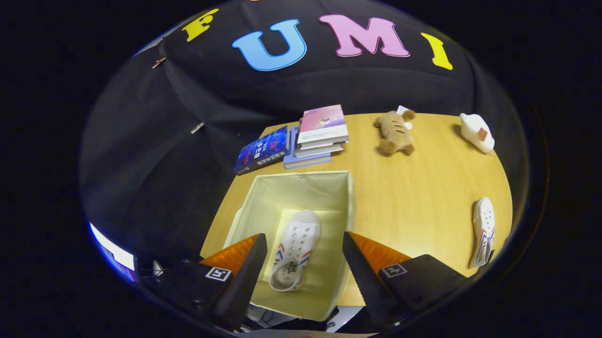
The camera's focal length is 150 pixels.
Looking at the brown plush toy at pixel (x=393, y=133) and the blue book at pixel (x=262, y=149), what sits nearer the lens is the brown plush toy.
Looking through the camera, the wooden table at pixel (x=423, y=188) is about 13 inches away.
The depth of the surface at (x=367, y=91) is 22 inches.
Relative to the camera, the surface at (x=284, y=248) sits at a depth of 12 inches.
